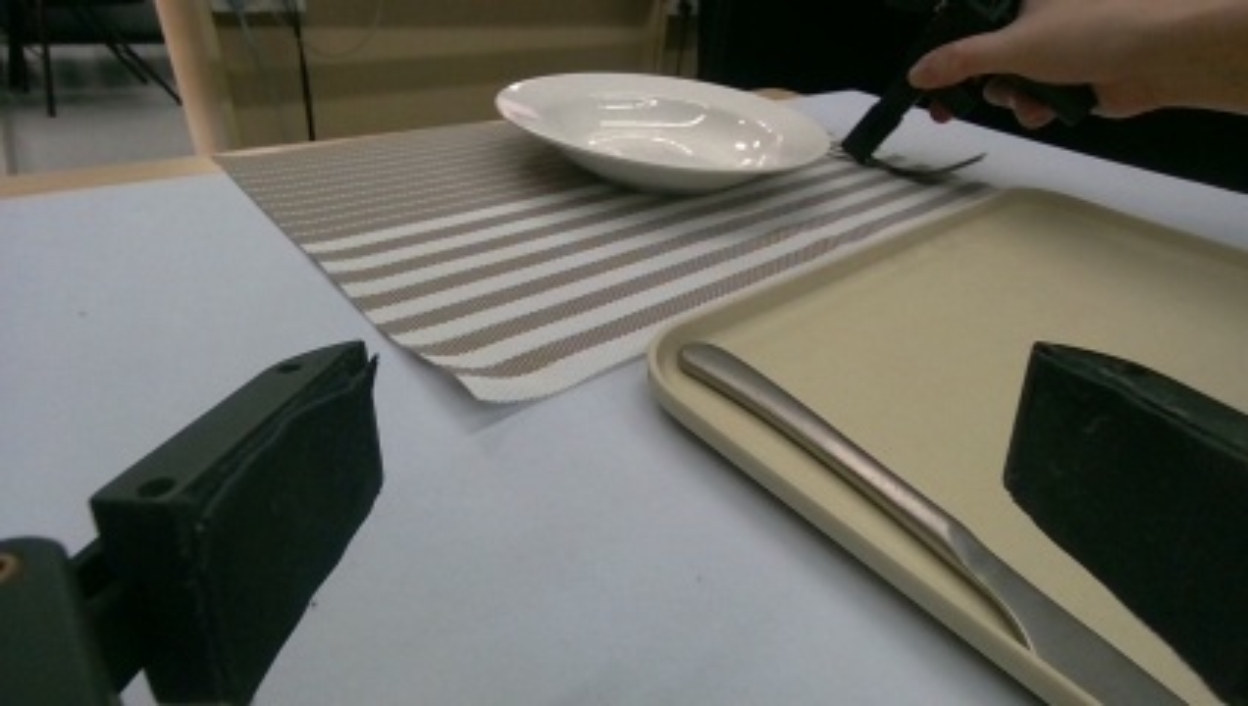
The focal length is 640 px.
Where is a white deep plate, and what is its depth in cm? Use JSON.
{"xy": [672, 136], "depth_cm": 46.4}
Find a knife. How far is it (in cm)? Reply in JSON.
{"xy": [1052, 630], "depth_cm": 15.2}
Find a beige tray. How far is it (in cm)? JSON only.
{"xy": [896, 333], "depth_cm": 27.2}
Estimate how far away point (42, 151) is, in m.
2.081
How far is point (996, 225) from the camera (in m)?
0.395
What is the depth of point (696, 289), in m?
0.293
